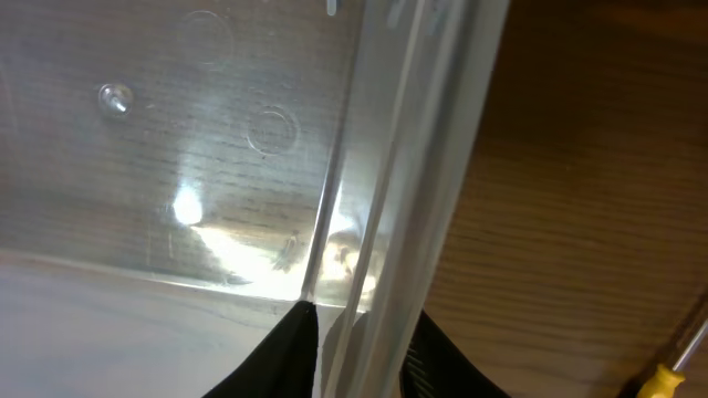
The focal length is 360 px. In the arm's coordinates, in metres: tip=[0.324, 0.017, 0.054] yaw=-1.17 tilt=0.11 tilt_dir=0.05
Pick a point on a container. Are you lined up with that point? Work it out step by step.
Container: pixel (237, 134)
Where the gripper would land: (345, 226)
Error right in the image: about -0.044 m
Error up in the image: about 0.040 m
Image right, in the arm's axes = (cos(yaw), sin(yaw)) = (cos(-1.17), sin(-1.17)) = (0.390, -0.921)
Image up, in the arm's axes = (-sin(yaw), cos(yaw)) = (0.921, 0.390)
Move = error right * image right + error up * image up = -0.044 * (0.390, -0.921) + 0.040 * (0.921, 0.390) = (0.020, 0.056) m
Target = tip + move = (0.324, 0.017) + (0.020, 0.056) = (0.344, 0.073) m
Length of the move = sqrt(0.020^2 + 0.056^2) = 0.059 m
Lined up (within 0.02 m)? 0.059 >= 0.02, so no
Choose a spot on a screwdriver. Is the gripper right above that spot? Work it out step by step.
Screwdriver: pixel (665, 376)
Where the gripper would land: (345, 226)
Error right in the image: about 0.161 m
Error up in the image: about -0.080 m
Image right, in the arm's axes = (cos(yaw), sin(yaw)) = (cos(-1.17), sin(-1.17)) = (0.390, -0.921)
Image up, in the arm's axes = (-sin(yaw), cos(yaw)) = (0.921, 0.390)
Move = error right * image right + error up * image up = 0.161 * (0.390, -0.921) + (-0.080) * (0.921, 0.390) = (-0.011, -0.179) m
Target = tip + move = (0.324, 0.017) + (-0.011, -0.179) = (0.313, -0.162) m
Length of the move = sqrt((-0.011)^2 + (-0.179)^2) = 0.179 m
Lined up (within 0.02 m)? 0.179 >= 0.02, so no
